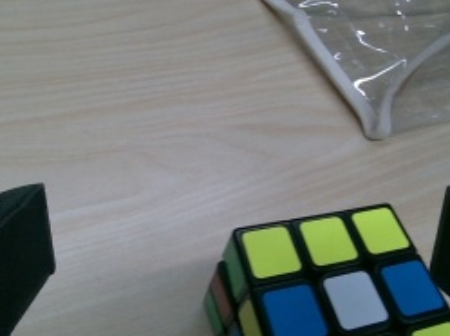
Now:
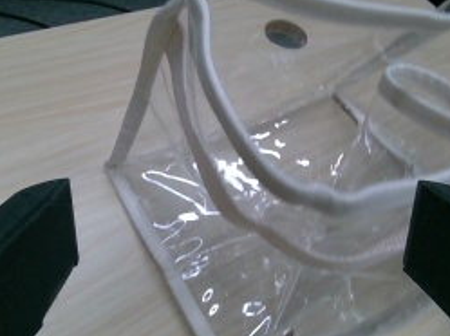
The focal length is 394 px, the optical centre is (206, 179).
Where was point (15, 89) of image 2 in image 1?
out of view
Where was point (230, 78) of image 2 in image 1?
out of view
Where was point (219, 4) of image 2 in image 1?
out of view
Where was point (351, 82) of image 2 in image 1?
out of view
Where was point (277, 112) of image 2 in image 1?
out of view
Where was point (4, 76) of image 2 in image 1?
out of view
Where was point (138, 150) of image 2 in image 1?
out of view
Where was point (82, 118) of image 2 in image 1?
out of view
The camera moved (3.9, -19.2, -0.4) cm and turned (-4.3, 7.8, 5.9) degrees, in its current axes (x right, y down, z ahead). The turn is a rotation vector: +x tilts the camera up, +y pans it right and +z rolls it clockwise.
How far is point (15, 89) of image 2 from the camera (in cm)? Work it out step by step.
Same point in image 1: out of view, so can't triangulate
Depth by eye ~ 33.7 cm
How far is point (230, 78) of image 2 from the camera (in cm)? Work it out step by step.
Same point in image 1: out of view, so can't triangulate
Depth by eye ~ 39.0 cm
